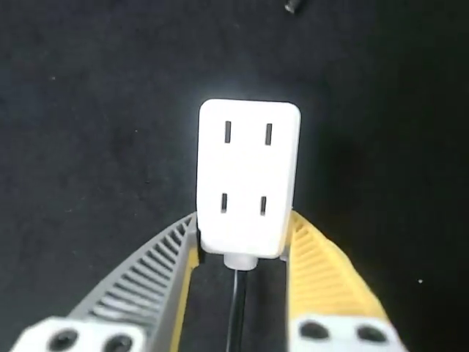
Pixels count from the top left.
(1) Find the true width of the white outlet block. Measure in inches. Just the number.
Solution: 1.2
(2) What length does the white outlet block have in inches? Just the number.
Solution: 1.9
